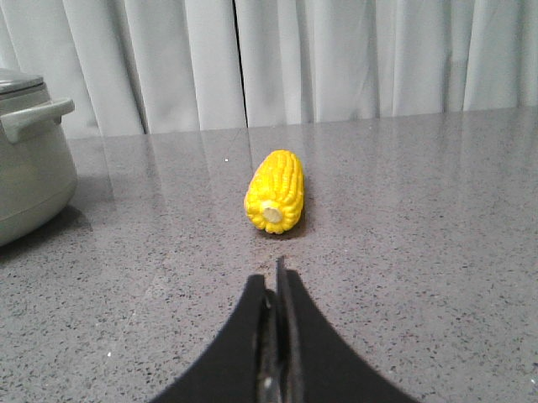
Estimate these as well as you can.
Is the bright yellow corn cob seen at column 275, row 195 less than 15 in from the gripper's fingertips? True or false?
True
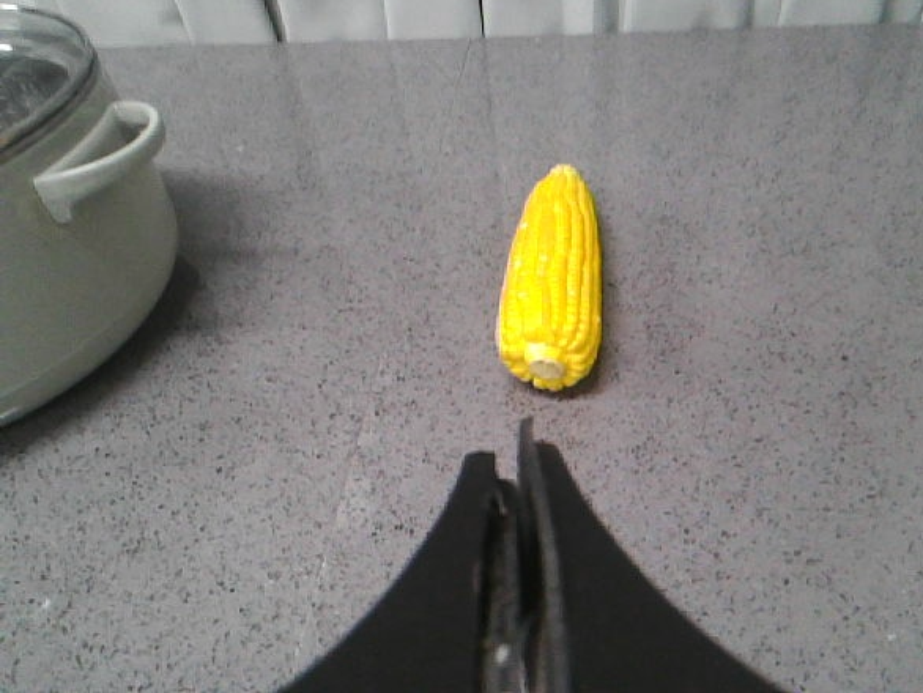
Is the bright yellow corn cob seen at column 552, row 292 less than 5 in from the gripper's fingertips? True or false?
False
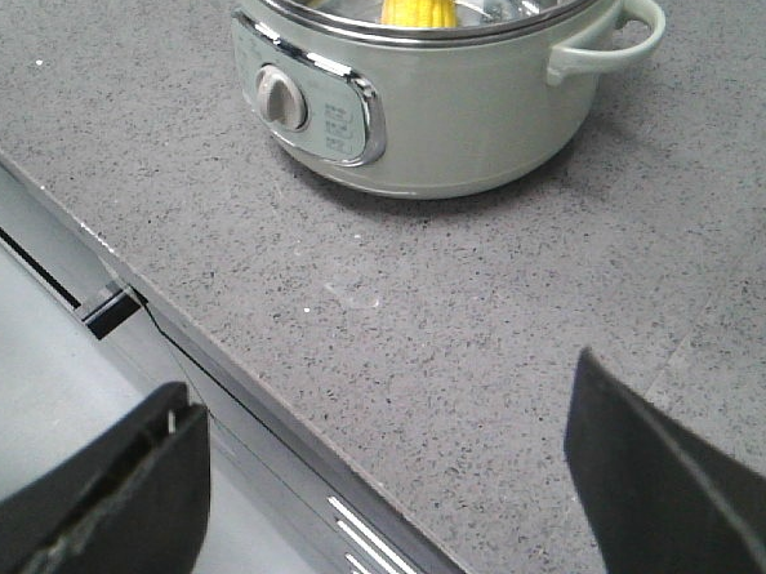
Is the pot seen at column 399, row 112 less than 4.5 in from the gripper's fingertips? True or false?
False
